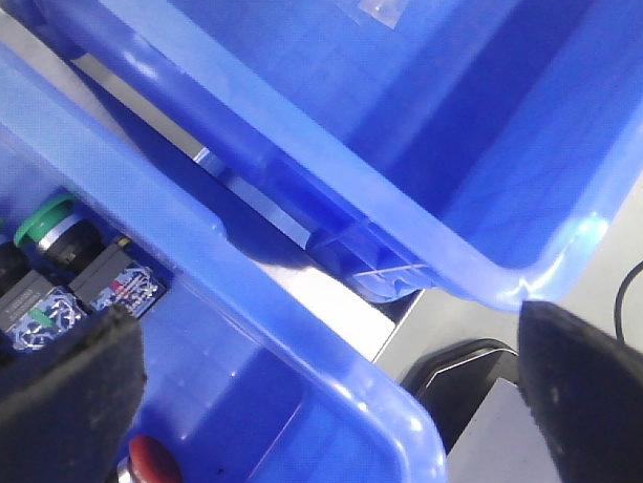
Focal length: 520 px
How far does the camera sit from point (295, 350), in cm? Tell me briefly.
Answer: Around 15.7 cm.
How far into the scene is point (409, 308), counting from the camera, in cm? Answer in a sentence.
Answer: That's 32.9 cm.
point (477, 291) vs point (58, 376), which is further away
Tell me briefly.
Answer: Point (477, 291), by depth.
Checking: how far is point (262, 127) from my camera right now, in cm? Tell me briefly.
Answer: 16.2 cm from the camera.
